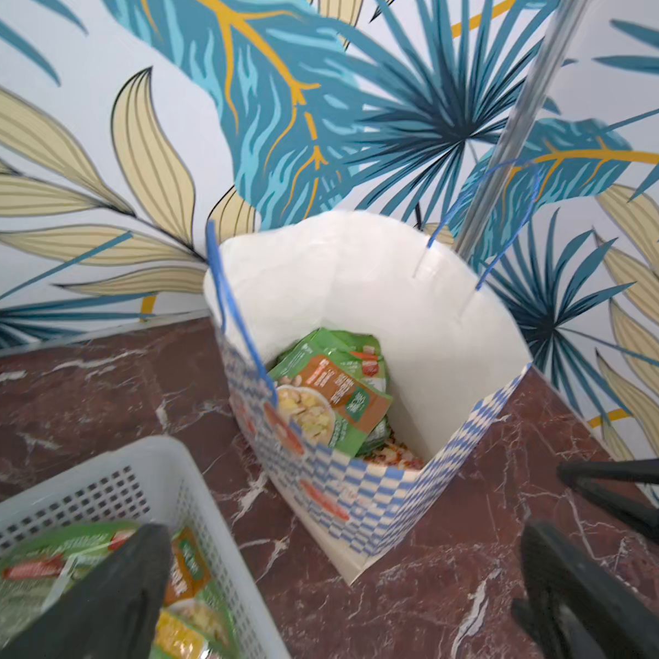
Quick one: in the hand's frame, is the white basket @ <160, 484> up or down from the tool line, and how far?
Down 23.4 cm.
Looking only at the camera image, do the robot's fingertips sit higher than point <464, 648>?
Yes.
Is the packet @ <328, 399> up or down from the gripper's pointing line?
Down.
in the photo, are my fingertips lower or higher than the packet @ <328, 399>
Lower.
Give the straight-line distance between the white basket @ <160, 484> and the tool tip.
Around 38.1 cm.
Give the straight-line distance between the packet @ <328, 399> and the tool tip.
Around 38.4 cm.
